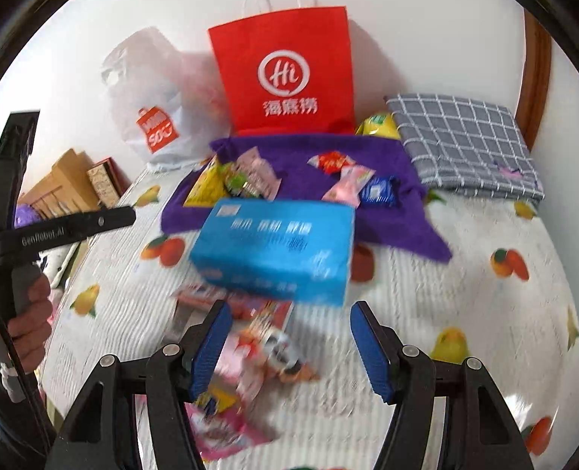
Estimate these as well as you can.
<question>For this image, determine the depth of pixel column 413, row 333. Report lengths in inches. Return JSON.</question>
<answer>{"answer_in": 7.2}</answer>
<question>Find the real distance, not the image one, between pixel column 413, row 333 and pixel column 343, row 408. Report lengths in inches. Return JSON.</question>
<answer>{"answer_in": 3.7}</answer>
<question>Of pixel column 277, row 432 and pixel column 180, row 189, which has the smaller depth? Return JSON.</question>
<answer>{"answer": "pixel column 277, row 432"}</answer>
